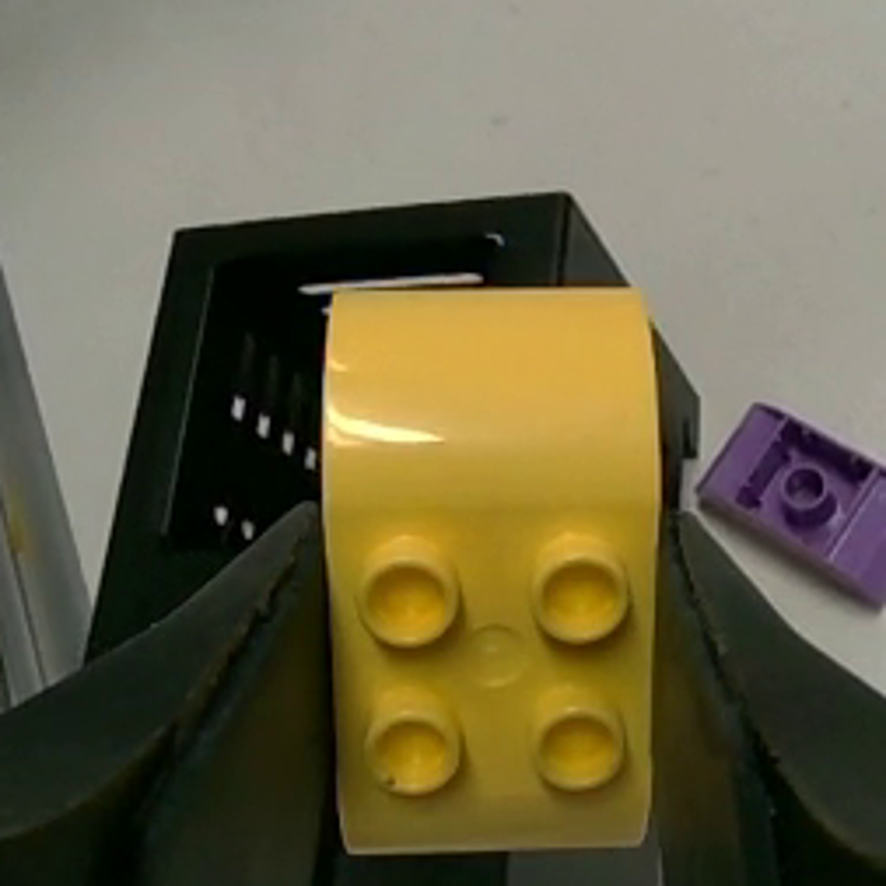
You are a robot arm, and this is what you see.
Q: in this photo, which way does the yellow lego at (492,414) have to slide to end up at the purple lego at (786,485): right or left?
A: right
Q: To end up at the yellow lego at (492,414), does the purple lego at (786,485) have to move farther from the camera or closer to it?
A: closer
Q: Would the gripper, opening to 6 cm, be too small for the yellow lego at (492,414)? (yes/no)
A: No
